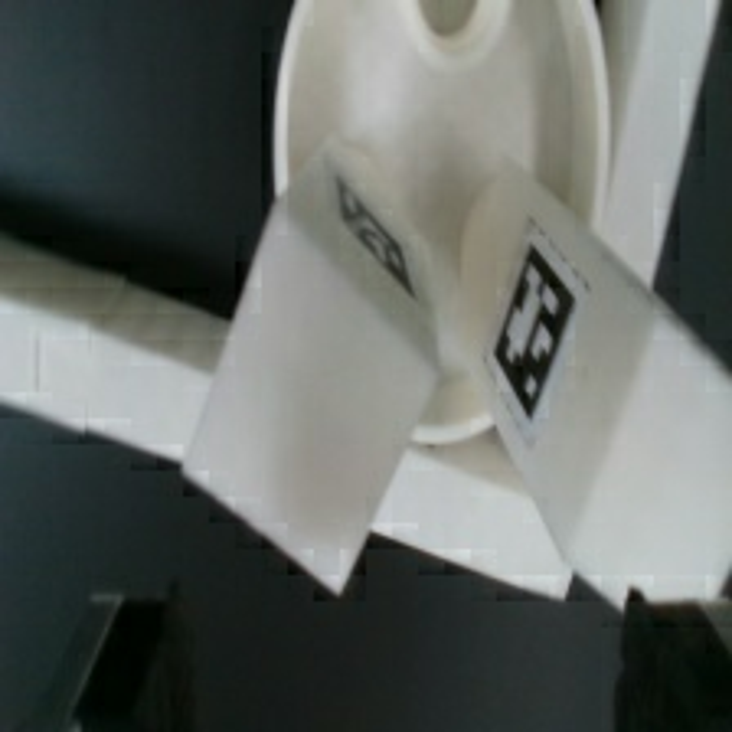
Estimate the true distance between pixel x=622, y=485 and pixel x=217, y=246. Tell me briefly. approx 14.0 cm
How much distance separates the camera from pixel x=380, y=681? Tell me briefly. Estimated at 23.2 cm.
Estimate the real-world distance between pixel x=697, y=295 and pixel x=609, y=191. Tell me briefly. I'd say 6.8 cm.
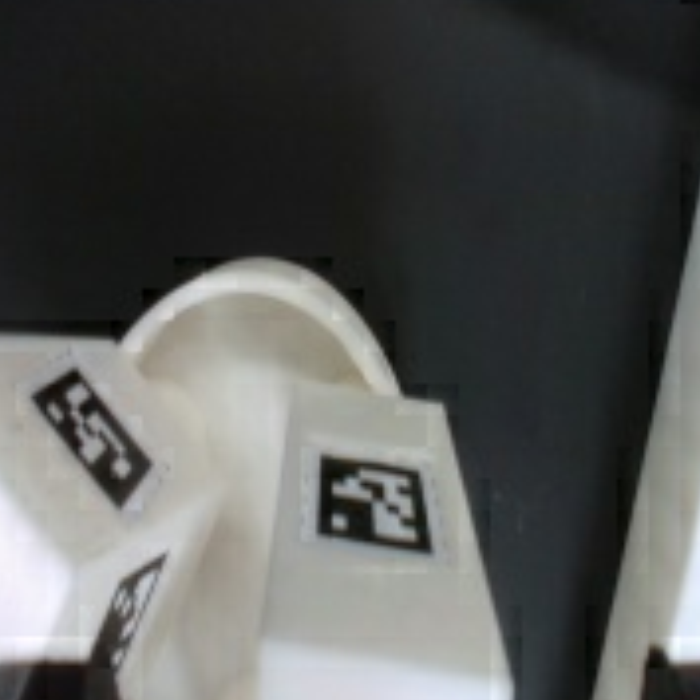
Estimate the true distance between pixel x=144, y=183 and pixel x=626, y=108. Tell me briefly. approx 13.9 cm
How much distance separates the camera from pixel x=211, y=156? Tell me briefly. Estimated at 18.0 cm.
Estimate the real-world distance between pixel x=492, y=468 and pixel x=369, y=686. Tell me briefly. I'd say 11.3 cm.
